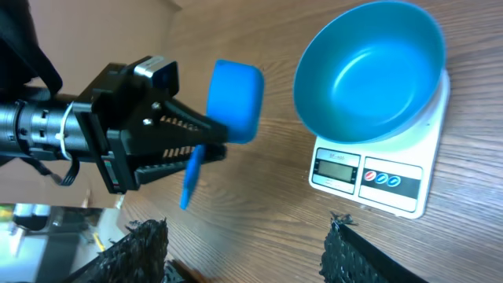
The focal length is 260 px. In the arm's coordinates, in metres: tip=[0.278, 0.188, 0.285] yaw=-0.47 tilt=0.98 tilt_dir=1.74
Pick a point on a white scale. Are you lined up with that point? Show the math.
White scale: at (376, 173)
Going straight down, the gripper lands at: (411, 225)
Gap right in the image: about -0.026 m
Gap up in the image: about 0.063 m
Image right, in the arm's axes = (cos(yaw), sin(yaw)) = (cos(-0.47), sin(-0.47)) = (0.892, -0.453)
Image up, in the arm's axes = (-sin(yaw), cos(yaw)) = (0.453, 0.892)
Move = gap right * image right + gap up * image up = -0.026 * (0.892, -0.453) + 0.063 * (0.453, 0.892) = (0.005, 0.068) m
Target = tip + move = (0.278, 0.188) + (0.005, 0.068) = (0.283, 0.256) m
Distance to move = sqrt(0.005^2 + 0.068^2) = 0.068 m
Lined up (within 0.02 m)? 0.068 >= 0.02, so no
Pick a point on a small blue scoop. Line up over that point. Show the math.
Small blue scoop: at (236, 86)
Going straight down, the gripper lands at: (411, 225)
Gap right in the image: about -0.078 m
Gap up in the image: about 0.118 m
Image right, in the arm's axes = (cos(yaw), sin(yaw)) = (cos(-0.47), sin(-0.47)) = (0.892, -0.453)
Image up, in the arm's axes = (-sin(yaw), cos(yaw)) = (0.453, 0.892)
Move = gap right * image right + gap up * image up = -0.078 * (0.892, -0.453) + 0.118 * (0.453, 0.892) = (-0.016, 0.141) m
Target = tip + move = (0.278, 0.188) + (-0.016, 0.141) = (0.262, 0.329) m
Distance to move = sqrt((-0.016)^2 + 0.141^2) = 0.142 m
Lined up before the move (within 0.02 m)? 0.142 >= 0.02, so no
